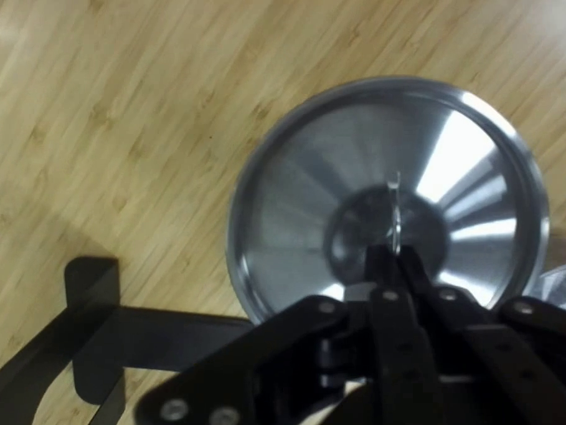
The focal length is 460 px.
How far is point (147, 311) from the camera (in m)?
0.32
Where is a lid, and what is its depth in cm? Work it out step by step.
Location: (301, 174)
Edges: (231, 207), (542, 183)
Apparent span = √((542 - 231)² + (207 - 183)²) = 312 px
Real span ≈ 11.7 cm
Distance = focal length · real span / apparent span = 460 · 11.7 / 312 = 17.2 cm
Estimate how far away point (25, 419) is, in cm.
20.4
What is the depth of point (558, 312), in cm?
11.9
